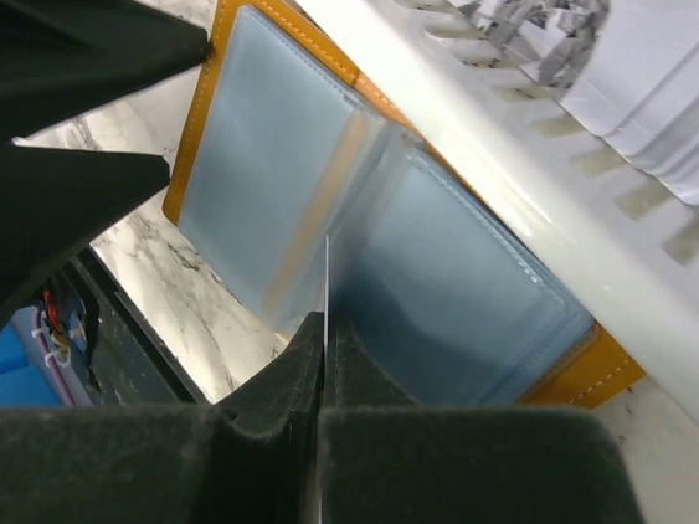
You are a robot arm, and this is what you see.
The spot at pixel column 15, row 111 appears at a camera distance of 113 millimetres.
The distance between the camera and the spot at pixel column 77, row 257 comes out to 375 millimetres.
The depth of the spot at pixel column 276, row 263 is 170 millimetres.
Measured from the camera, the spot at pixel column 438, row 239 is 122 millimetres away.
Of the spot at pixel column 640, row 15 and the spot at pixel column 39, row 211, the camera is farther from the spot at pixel column 39, row 211.
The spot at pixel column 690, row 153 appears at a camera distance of 82 millimetres.
